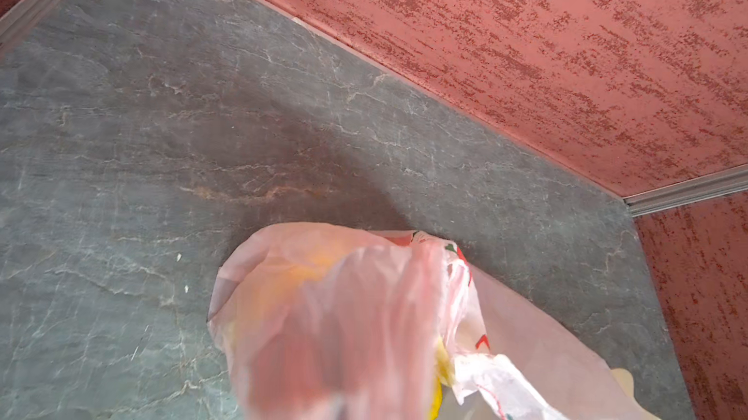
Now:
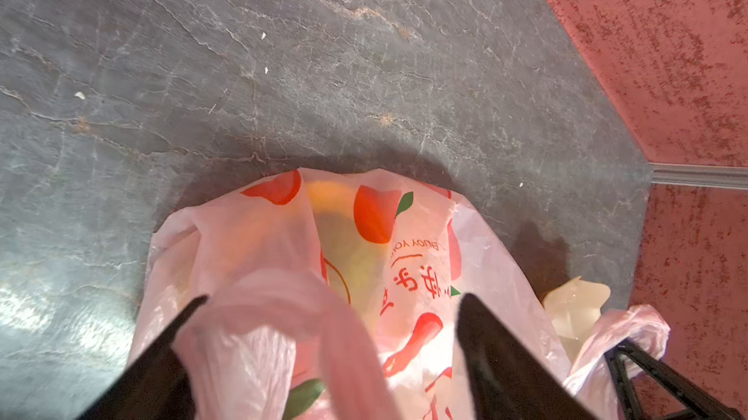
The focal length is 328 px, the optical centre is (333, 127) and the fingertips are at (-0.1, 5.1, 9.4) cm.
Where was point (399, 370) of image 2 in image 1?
out of view
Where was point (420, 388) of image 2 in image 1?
out of view
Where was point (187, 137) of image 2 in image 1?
[110, 397]
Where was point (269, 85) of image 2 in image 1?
[192, 302]
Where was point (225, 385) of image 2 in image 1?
out of view
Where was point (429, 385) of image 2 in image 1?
out of view
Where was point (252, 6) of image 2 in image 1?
[164, 235]
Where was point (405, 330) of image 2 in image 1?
out of view
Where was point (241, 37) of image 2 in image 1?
[157, 268]
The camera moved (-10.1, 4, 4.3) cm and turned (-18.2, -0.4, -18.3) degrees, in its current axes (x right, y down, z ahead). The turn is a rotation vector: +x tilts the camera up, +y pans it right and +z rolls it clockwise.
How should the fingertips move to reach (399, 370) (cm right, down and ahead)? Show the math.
In image 1: out of view, so can't triangulate
Depth by eye ≈ 19.1 cm
Right of the camera ≈ 3.8 cm
Down from the camera ≈ 13.3 cm
Offset = (right, down, depth) − fingertips = (3.8, 13.3, 19.1) − (-0.1, 5.1, 9.4) = (3.9, 8.2, 9.7) cm
Between the fingers? no
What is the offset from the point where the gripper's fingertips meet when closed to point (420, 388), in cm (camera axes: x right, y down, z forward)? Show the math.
In image 1: out of view, so can't triangulate
Depth by eye ≈ 21.3 cm
Right of the camera ≈ 5.7 cm
Down from the camera ≈ 15.9 cm
Offset = (right, down, depth) − fingertips = (5.7, 15.9, 21.3) − (-0.1, 5.1, 9.4) = (5.8, 10.8, 11.9) cm
Between the fingers? no
